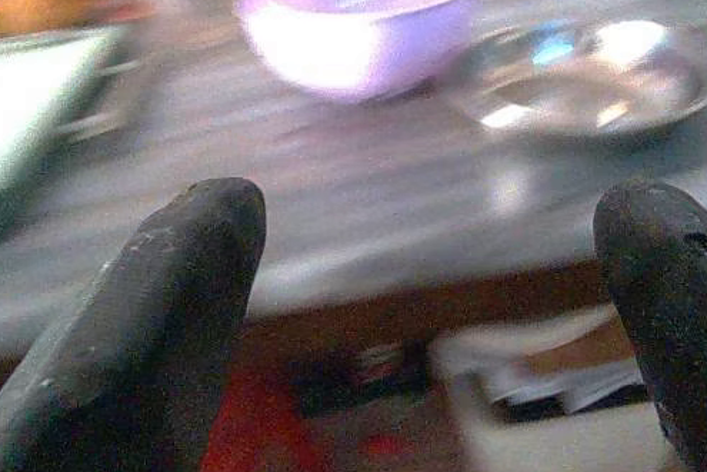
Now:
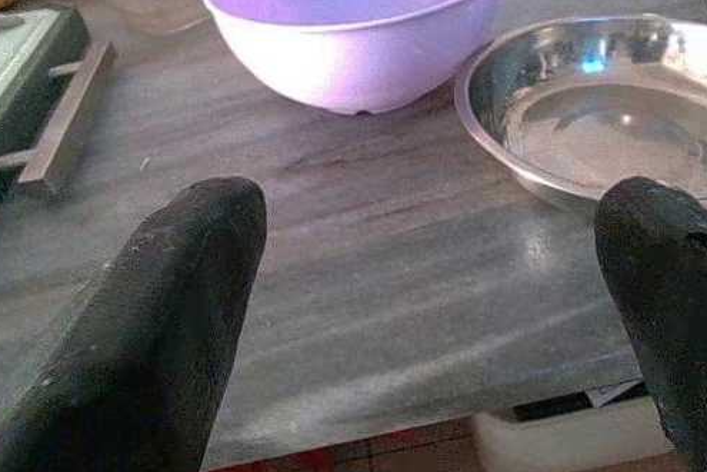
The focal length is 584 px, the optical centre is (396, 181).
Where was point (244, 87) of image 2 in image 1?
[267, 81]
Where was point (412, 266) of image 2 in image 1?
[394, 187]
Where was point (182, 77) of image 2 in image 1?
[215, 76]
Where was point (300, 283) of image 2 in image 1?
[310, 198]
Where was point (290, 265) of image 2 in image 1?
[302, 187]
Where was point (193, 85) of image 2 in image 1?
[225, 80]
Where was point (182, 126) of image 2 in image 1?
[216, 106]
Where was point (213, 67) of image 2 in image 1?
[241, 69]
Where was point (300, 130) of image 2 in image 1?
[312, 108]
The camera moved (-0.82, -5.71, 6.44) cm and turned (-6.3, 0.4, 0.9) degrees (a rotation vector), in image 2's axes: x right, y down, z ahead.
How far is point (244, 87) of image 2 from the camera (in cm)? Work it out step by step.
Same point in image 1: (267, 81)
Lens distortion: small
With the camera's turn undone = (267, 81) rotated by (6.3, -0.4, -0.9) degrees = (257, 15)
Disparity in y = 15 - 87 = -72 px
Pixels from centre = 15 - 181 = -166 px
Depth = (focal length · move down - pixels from centre · move ahead) / disparity = (584 · (-5.71) - (-166) · 6.44) / (-72) = (-3334.64 - (-1069.04)) / (-72) = -2265.6 / (-72) = 31.5 cm
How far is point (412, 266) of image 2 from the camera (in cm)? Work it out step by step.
Same point in image 1: (394, 187)
Lens distortion: small
With the camera's turn undone = (394, 187) rotated by (6.3, -0.4, -0.9) degrees = (389, 123)
Disparity in y = 123 - 266 = -143 px
Pixels from centre = 123 - 181 = -58 px
Depth = (focal length · move down - pixels from centre · move ahead) / disparity = (584 · (-5.71) - (-58) · 6.44) / (-143) = (-3334.64 - (-373.52)) / (-143) = -2961.12 / (-143) = 20.7 cm
